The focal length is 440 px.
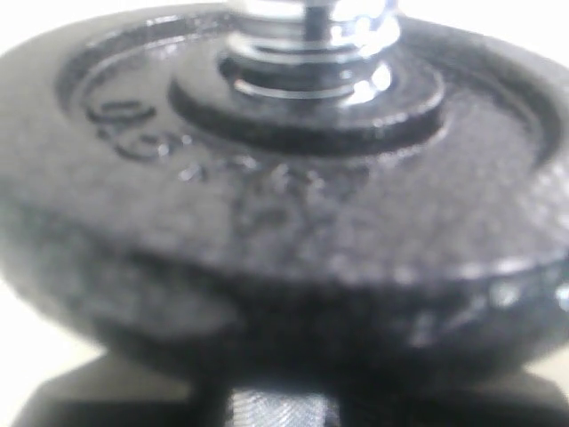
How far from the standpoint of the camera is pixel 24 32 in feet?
0.718

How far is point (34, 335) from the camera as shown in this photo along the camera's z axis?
0.700 ft

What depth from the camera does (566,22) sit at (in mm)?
229

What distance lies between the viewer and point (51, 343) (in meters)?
0.214

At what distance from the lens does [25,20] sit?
0.220 meters

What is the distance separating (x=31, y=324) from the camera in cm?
21.3
